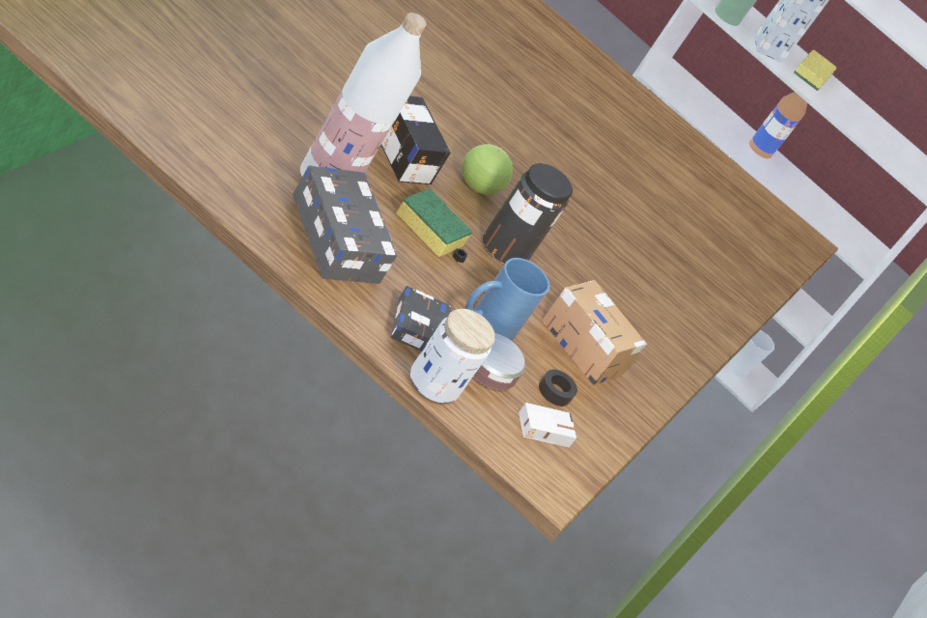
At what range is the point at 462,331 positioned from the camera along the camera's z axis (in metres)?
2.280

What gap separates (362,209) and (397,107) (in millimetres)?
152

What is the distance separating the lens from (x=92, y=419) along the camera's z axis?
317.9 cm

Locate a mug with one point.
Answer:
(511,296)

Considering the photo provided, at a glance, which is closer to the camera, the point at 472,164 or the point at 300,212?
the point at 300,212

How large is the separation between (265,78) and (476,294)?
52.8 cm

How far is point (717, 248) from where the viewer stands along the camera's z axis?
2942mm

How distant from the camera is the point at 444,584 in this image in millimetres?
3303

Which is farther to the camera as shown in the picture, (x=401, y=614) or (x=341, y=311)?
(x=401, y=614)

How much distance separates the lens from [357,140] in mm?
2471

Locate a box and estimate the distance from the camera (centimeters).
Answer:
[344,225], 241.3 centimeters

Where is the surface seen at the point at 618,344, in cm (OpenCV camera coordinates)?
(22.5, 5.1, 249.4)

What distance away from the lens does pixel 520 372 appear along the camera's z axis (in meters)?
2.417

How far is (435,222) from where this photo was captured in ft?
8.418

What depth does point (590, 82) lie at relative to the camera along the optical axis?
3.127 m

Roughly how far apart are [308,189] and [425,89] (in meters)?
0.469

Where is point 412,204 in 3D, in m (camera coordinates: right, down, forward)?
(-0.076, -0.157, 2.570)

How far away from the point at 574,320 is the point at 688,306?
323 millimetres

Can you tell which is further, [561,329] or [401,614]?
[401,614]
